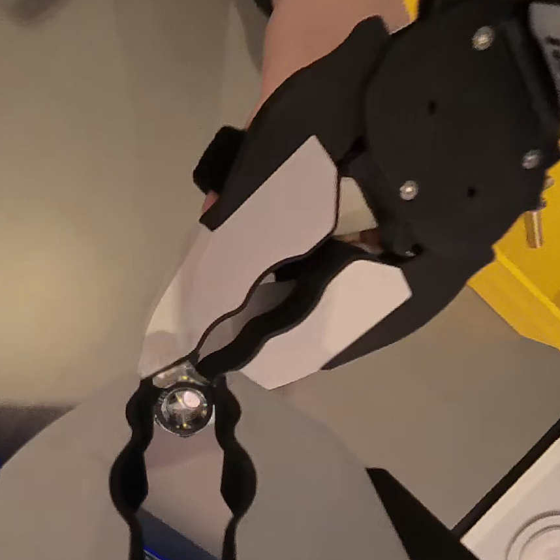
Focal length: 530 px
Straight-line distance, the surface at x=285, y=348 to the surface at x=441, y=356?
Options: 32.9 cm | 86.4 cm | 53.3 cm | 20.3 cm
32.9 cm
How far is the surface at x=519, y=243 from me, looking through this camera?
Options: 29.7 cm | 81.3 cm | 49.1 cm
49.1 cm
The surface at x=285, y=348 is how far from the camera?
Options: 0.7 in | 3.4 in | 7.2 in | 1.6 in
7.2 in
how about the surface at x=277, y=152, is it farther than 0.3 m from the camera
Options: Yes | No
No
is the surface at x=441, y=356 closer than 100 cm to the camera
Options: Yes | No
Yes
